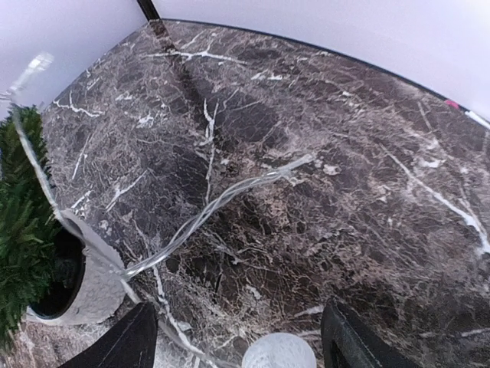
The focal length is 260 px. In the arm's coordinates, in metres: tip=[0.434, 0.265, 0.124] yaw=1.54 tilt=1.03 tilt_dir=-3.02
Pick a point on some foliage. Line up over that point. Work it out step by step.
Foliage: pixel (27, 202)
Spot straight below the gripper: (272, 325)
Gap right in the image ≈ -0.139 m
Gap up in the image ≈ 0.056 m
Image right, in the arm's axes = (cos(yaw), sin(yaw)) = (cos(1.54), sin(1.54)) = (0.031, 1.000)
Image up, in the arm's axes = (-sin(yaw), cos(yaw)) = (-1.000, 0.031)
Move = gap right × image right + gap up × image up = -0.139 × (0.031, 1.000) + 0.056 × (-1.000, 0.031) = (-0.060, -0.137) m
Target = tip + move = (0.434, 0.265) + (-0.060, -0.137) = (0.374, 0.128) m
Length of the move = √((-0.060)² + (-0.137)²) = 0.150 m
Lined up to begin with (within 0.02 m)? 0.150 ≥ 0.02, so no
